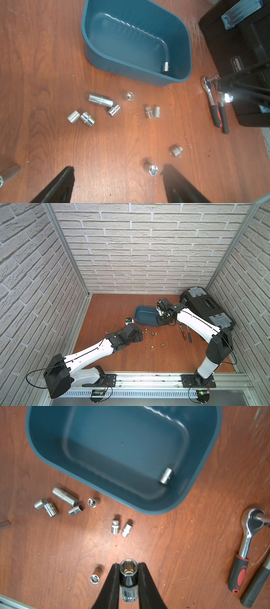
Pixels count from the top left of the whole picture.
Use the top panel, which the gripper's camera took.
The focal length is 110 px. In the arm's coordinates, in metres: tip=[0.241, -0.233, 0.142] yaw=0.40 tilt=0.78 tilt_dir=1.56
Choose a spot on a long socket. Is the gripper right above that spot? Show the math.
Long socket: at (0, 177)
Spot straight below the gripper: (94, 147)
Offset right in the picture ~ -0.116 m
Offset up in the picture ~ -0.021 m
Picture right, in the arm's axes = (cos(yaw), sin(yaw)) = (cos(0.40), sin(0.40)) = (0.921, 0.389)
Picture up, in the arm's axes = (-sin(yaw), cos(yaw)) = (-0.389, 0.921)
Move = offset right * picture right + offset up * picture up = -0.116 * (0.921, 0.389) + (-0.021) * (-0.389, 0.921) = (-0.099, -0.064) m
New position = tip + move = (0.241, -0.233) + (-0.099, -0.064) = (0.142, -0.297) m
Distance to move = sqrt((-0.099)**2 + (-0.064)**2) = 0.118 m
Lined up (within 0.02 m)? 0.118 >= 0.02, so no
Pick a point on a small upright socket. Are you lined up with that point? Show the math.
Small upright socket: at (151, 169)
Spot straight below the gripper: (94, 147)
Offset right in the picture ~ 0.116 m
Offset up in the picture ~ -0.045 m
Picture right, in the arm's axes = (cos(yaw), sin(yaw)) = (cos(0.40), sin(0.40)) = (0.921, 0.389)
Picture up, in the arm's axes = (-sin(yaw), cos(yaw)) = (-0.389, 0.921)
Move = offset right * picture right + offset up * picture up = 0.116 * (0.921, 0.389) + (-0.045) * (-0.389, 0.921) = (0.124, 0.004) m
New position = tip + move = (0.241, -0.233) + (0.124, 0.004) = (0.365, -0.229) m
Distance to move = sqrt(0.124**2 + 0.004**2) = 0.124 m
Lined up (within 0.02 m)? 0.124 >= 0.02, so no
